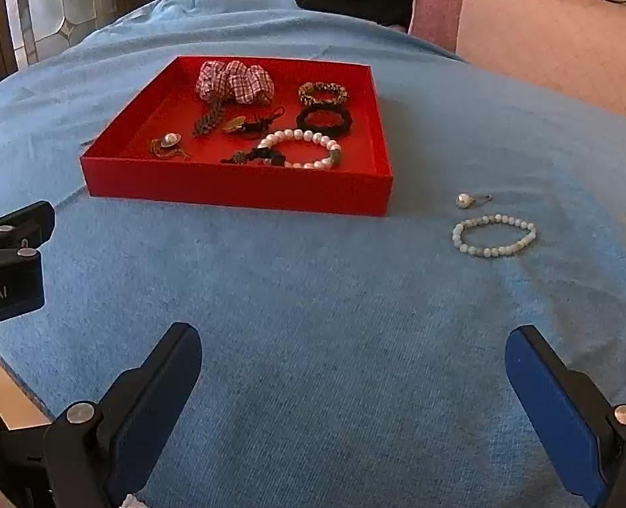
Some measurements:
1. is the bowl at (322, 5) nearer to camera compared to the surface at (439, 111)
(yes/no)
Bowl not found.
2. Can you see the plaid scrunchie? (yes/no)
Yes.
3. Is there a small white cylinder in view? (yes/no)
No.
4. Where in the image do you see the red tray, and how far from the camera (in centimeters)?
(233, 187), 29 cm
